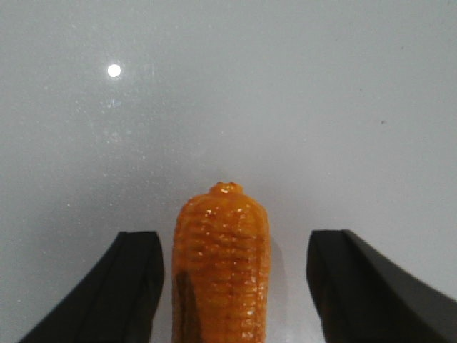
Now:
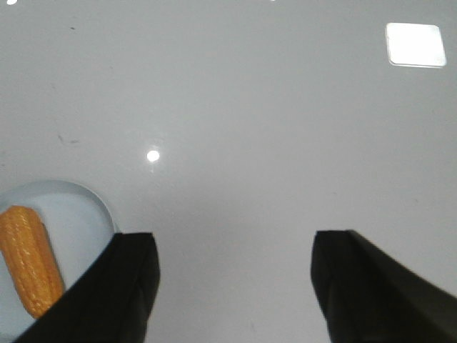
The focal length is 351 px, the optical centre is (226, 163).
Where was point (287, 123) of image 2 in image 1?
out of view
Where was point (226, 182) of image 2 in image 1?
[146, 102]
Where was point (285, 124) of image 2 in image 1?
out of view
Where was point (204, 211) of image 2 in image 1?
[97, 170]
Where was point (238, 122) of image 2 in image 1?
out of view
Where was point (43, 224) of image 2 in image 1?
out of view
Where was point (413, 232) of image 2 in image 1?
out of view
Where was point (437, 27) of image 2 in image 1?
out of view
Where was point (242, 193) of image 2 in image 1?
[182, 125]
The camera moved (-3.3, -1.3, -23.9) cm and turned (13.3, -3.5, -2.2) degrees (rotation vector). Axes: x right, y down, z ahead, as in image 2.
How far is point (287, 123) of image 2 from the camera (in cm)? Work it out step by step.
Match in image 1: out of view, so can't triangulate
Depth by eye ≈ 48.8 cm
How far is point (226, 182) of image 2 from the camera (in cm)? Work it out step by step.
Match in image 1: (146, 102)
Lens distortion: small
Corrected for the turn = (146, 102) rotated by (-13.3, 3.5, 2.2) degrees = (170, 182)
Parallax in x = 170 - 226 = -56 px
Pixels from centre = 170 - 226 = -56 px
Depth = (focal length · move right - pixels from centre · move ahead) / parallax = (351 · (-3.3) - (-56) · (-23.9)) / (-56) = (-1158.3 - 1338.4) / (-56) = -2496.7 / (-56) = 44.6 cm
